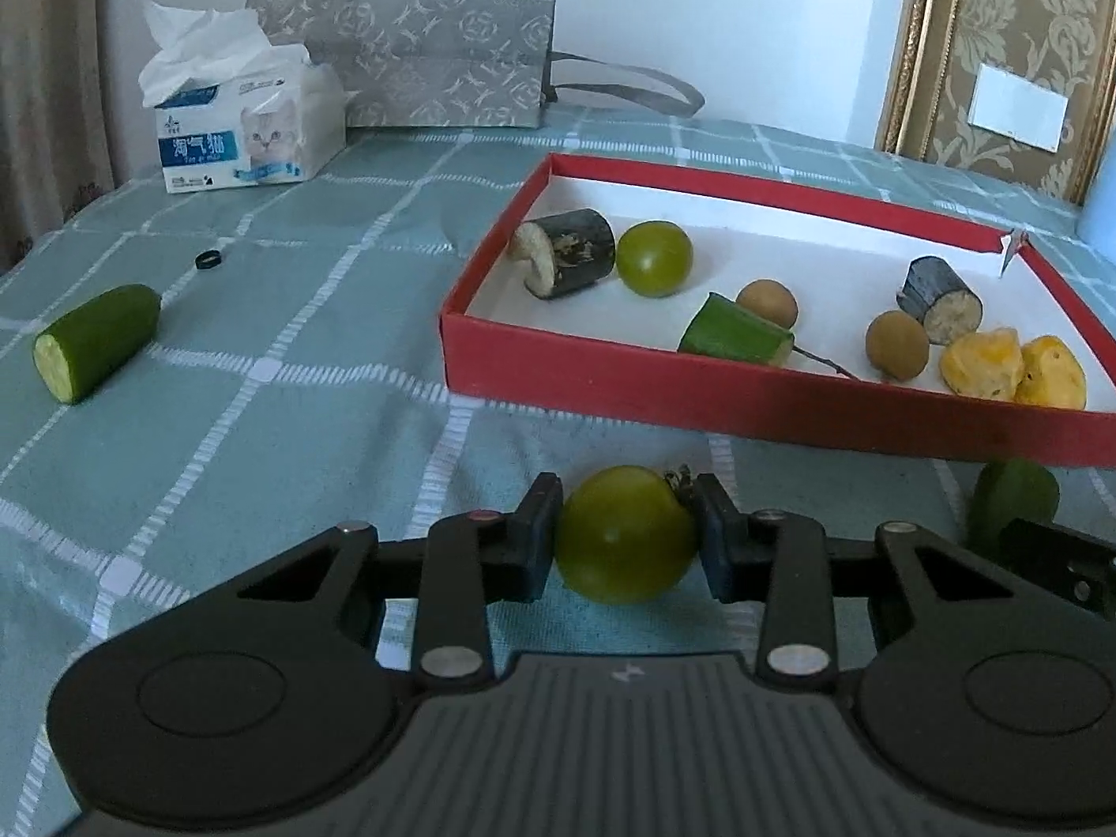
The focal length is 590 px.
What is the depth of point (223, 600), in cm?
6.2
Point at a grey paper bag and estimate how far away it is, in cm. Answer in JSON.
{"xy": [415, 53], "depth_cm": 43.8}
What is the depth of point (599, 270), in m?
0.26
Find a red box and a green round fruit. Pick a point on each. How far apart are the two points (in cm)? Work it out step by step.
Red box: pixel (489, 360), depth ≈ 19.5 cm
Green round fruit: pixel (625, 542), depth ≈ 12.5 cm
Difference in the image plane ≈ 6.0 cm
Depth difference = 19.5 − 12.5 = 7.0 cm
Total distance = √(difference in the image plane² + depth difference²) = √(6.0² + 7.0²) = 9.2 cm
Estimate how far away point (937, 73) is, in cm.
63.4
